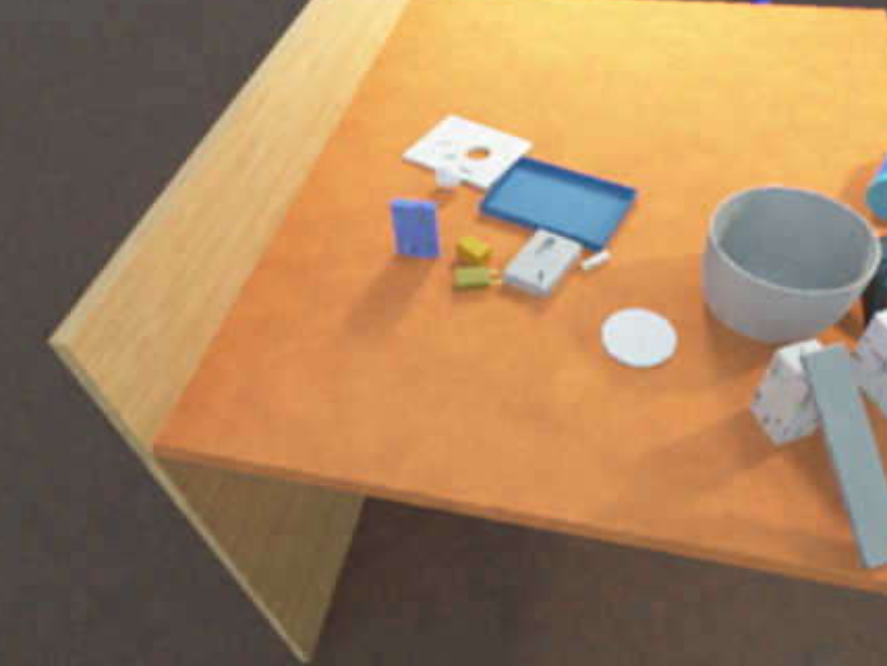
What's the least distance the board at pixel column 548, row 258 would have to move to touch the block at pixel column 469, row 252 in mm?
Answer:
36 mm
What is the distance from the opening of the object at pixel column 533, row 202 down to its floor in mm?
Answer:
15 mm
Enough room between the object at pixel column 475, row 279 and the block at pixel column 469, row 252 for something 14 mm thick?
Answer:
No
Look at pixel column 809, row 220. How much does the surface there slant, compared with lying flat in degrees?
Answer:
86 degrees
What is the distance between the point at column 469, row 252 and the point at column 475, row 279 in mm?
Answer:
46 mm
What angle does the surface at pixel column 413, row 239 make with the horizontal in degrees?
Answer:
90 degrees
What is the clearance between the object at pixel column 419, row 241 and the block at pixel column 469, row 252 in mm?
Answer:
24 mm
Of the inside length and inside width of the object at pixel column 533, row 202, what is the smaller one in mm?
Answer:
135 mm
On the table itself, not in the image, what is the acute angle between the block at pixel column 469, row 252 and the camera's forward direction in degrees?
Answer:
38 degrees
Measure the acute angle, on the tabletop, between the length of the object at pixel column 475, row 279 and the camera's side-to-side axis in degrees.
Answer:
3 degrees
